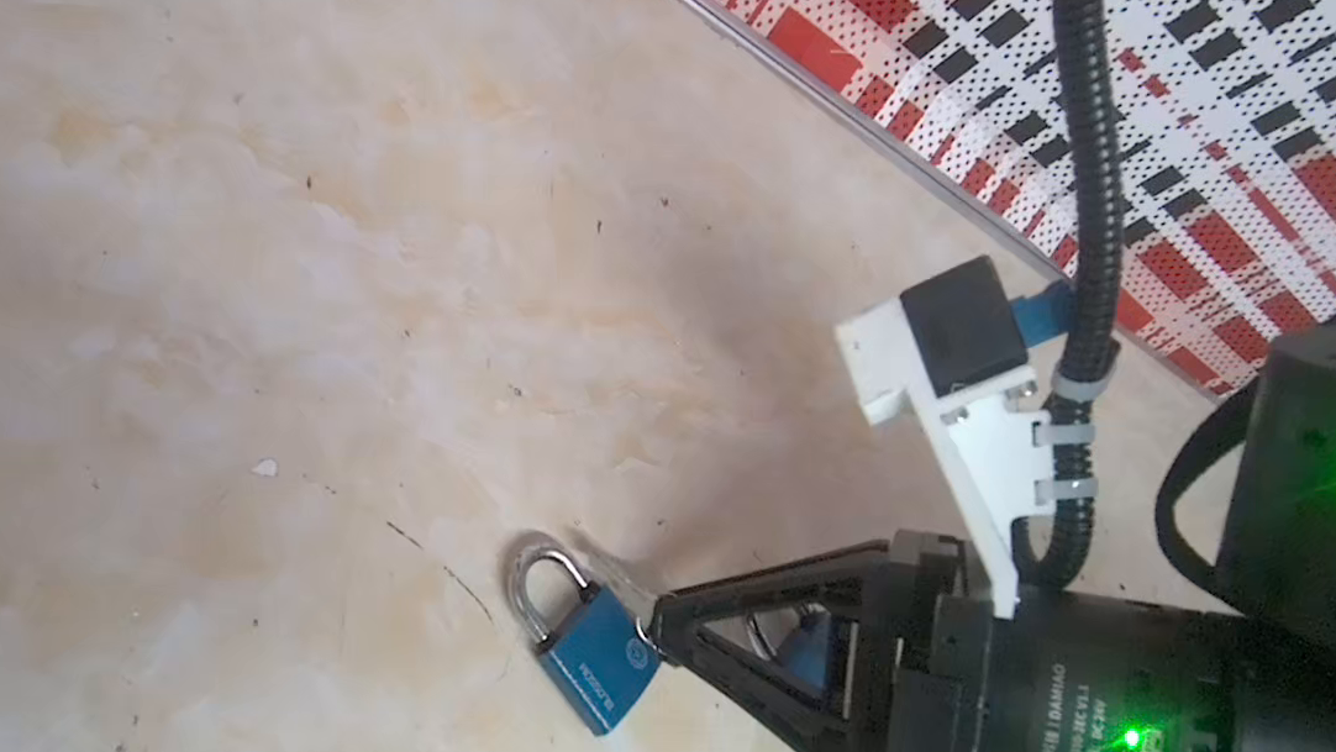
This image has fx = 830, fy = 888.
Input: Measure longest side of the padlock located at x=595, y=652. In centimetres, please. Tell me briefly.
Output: Roughly 6.3 centimeters at its longest.
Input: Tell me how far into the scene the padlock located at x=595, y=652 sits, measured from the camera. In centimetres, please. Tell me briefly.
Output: The camera is 28.5 centimeters from the padlock located at x=595, y=652.
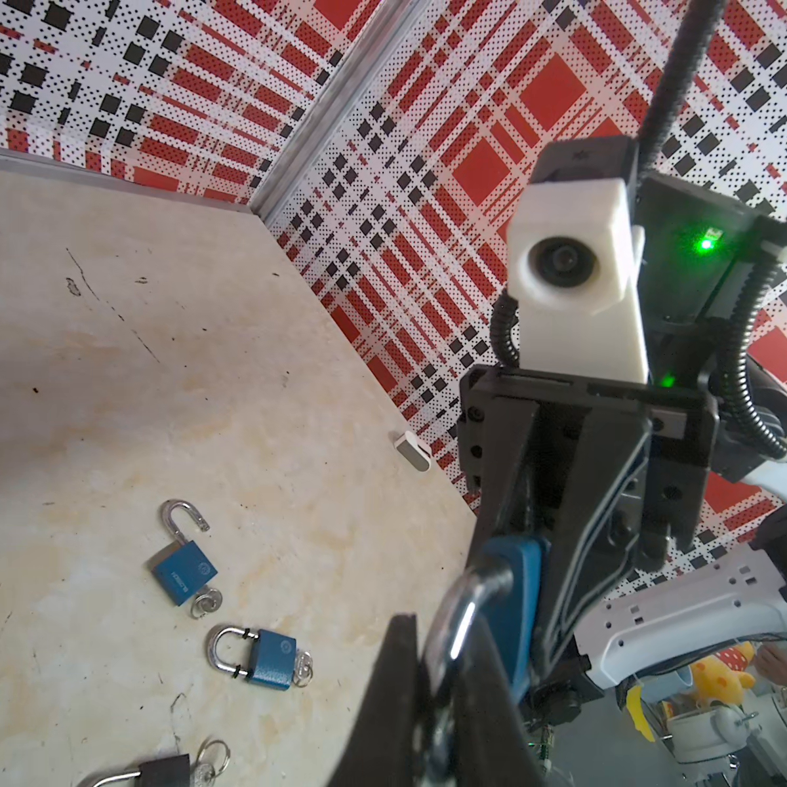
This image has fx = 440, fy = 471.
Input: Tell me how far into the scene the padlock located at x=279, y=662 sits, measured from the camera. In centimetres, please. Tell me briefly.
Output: The camera is 36.8 centimeters from the padlock located at x=279, y=662.
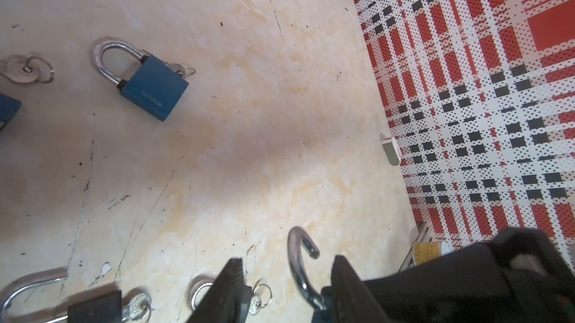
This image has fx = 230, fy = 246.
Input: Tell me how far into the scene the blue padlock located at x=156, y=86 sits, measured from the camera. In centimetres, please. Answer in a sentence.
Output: The camera is 20.0 centimeters from the blue padlock located at x=156, y=86.
